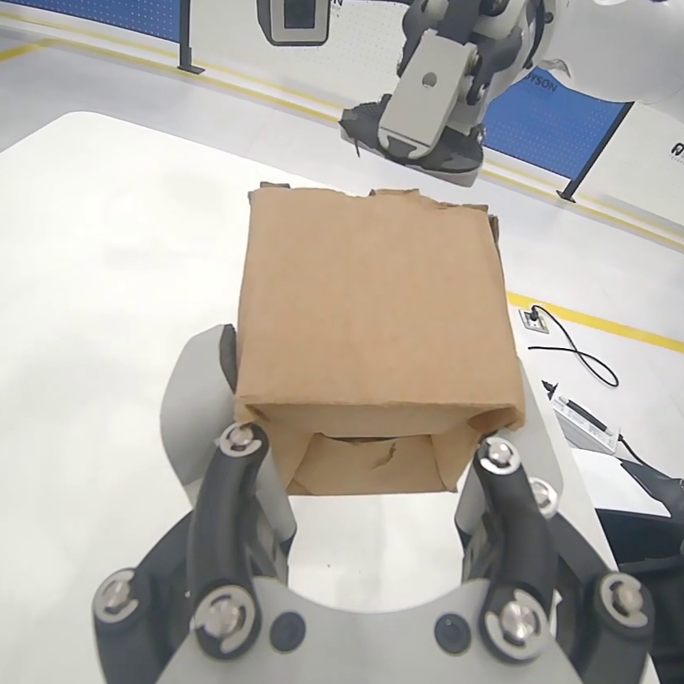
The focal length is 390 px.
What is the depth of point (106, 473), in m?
0.212
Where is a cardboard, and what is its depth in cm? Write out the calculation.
Position in the image: (376, 345)
Edge pixels: (237, 338), (514, 345)
Size in the image = sqrt((514 - 237)^2 + (345 - 338)^2) = 277 px
Physical size ≈ 7.2 cm
Distance = focal length * physical size / size in the image = 390 * 7.2 / 277 = 10.1 cm
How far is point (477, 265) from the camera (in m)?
0.120
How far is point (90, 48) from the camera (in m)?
2.256
